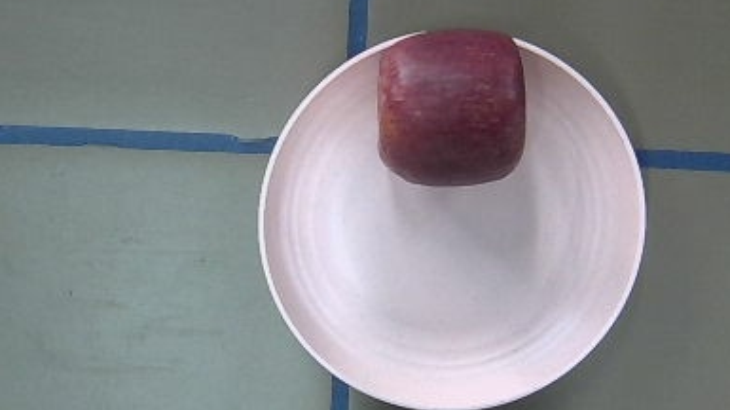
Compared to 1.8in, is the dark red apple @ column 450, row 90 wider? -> Yes.
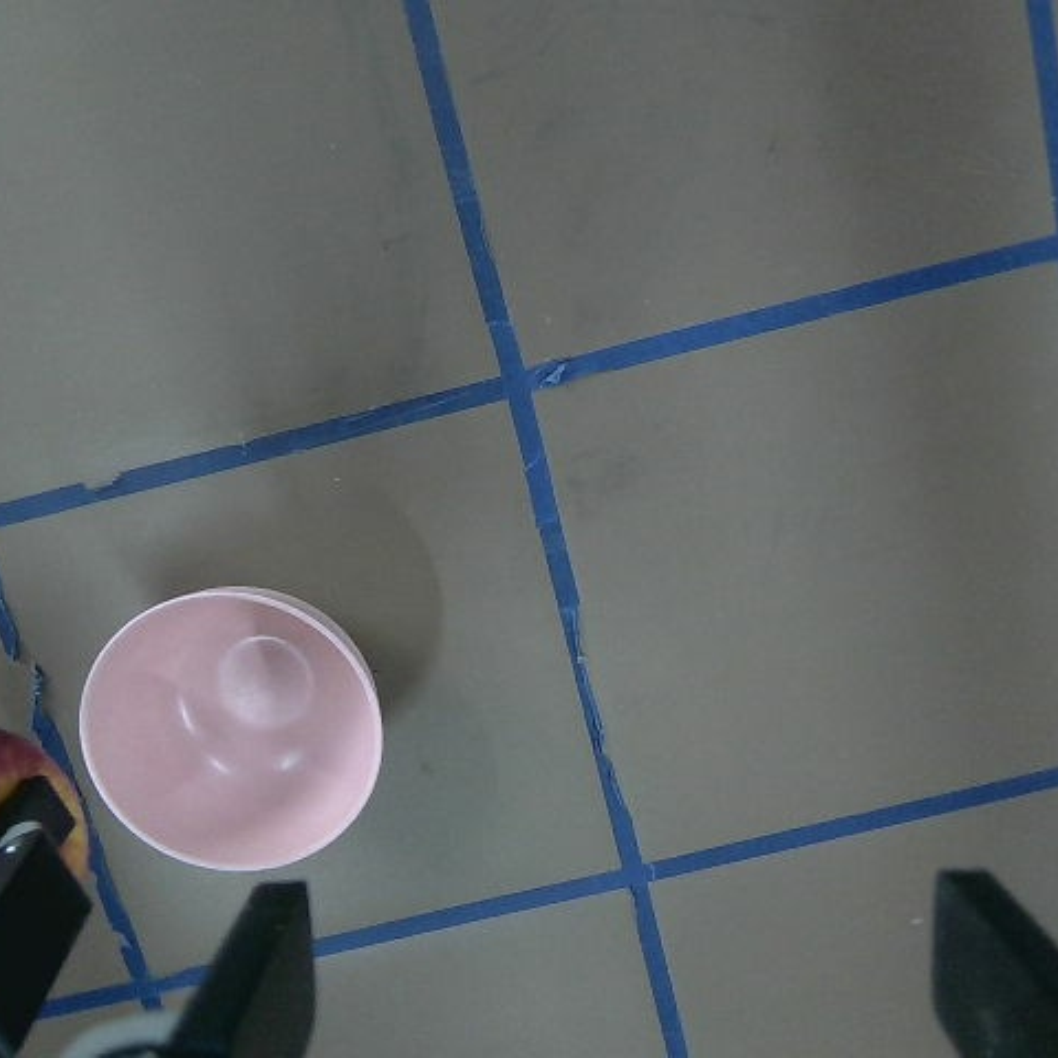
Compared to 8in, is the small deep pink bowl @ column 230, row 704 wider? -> No.
